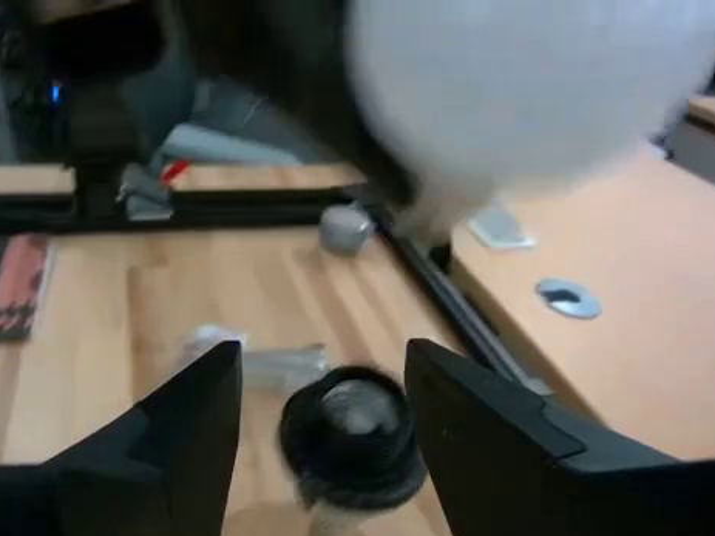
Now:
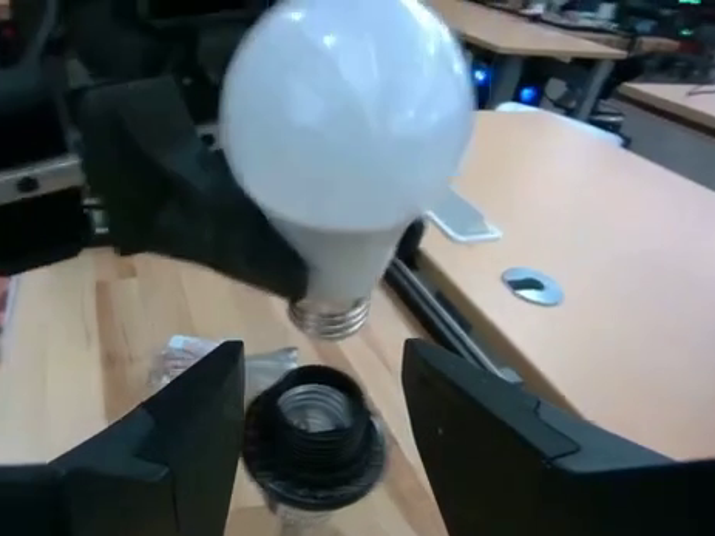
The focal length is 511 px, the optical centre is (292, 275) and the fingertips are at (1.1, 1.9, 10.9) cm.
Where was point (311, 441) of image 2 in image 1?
[351, 442]
